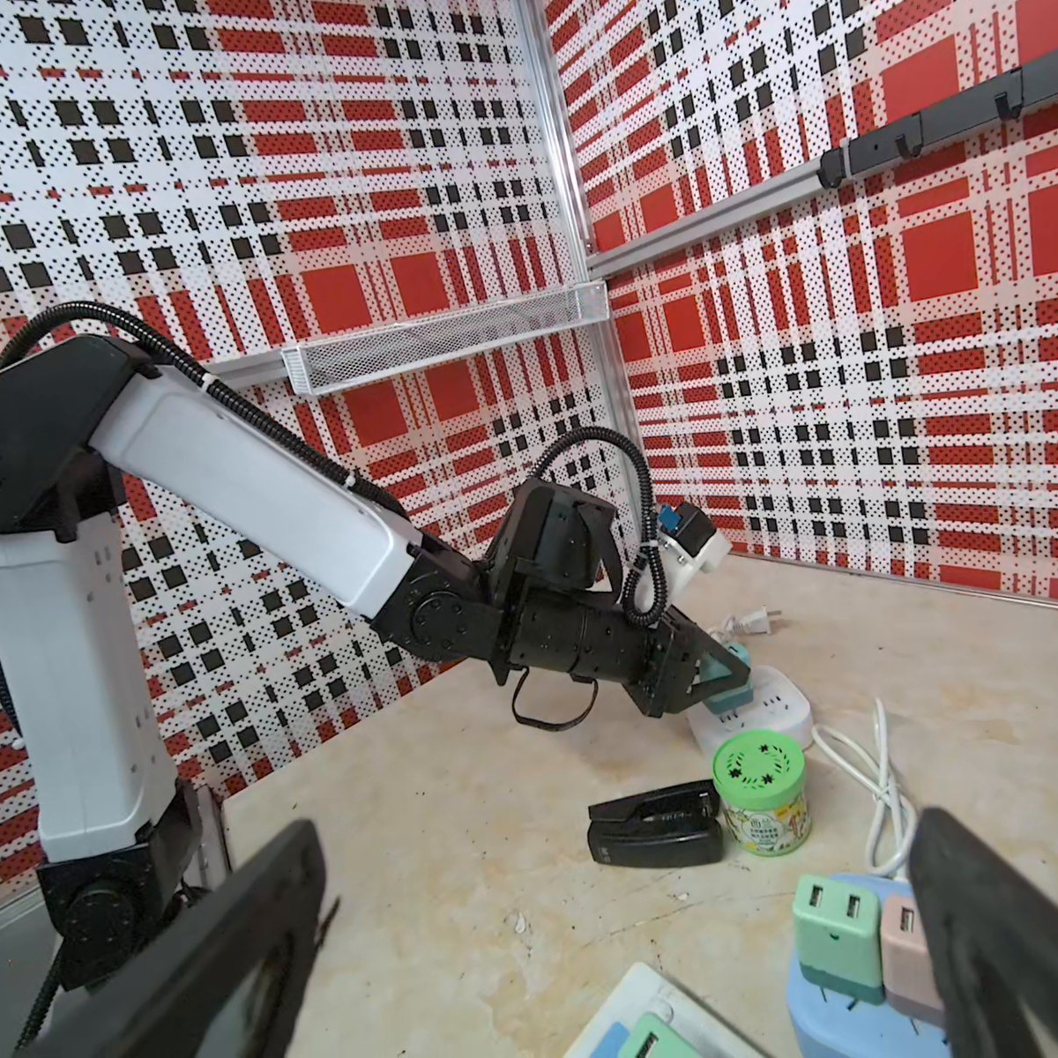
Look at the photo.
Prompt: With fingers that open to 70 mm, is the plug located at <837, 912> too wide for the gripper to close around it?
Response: No.

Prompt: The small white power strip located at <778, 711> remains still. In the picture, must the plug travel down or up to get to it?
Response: Up.

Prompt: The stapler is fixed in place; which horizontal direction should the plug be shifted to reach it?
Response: Left.

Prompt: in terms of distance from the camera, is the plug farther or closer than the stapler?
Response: Closer.

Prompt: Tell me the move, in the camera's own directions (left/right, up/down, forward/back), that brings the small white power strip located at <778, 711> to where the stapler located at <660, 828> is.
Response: Left by 109 mm, down by 56 mm and back by 79 mm.

